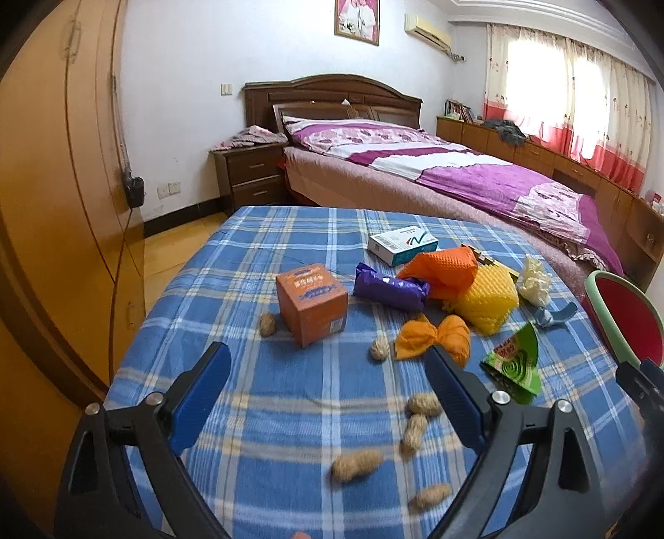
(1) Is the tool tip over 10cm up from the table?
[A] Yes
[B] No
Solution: [B] No
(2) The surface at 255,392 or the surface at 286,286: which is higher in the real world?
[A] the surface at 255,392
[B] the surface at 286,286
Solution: [B] the surface at 286,286
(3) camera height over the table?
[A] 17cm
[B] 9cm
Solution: [A] 17cm
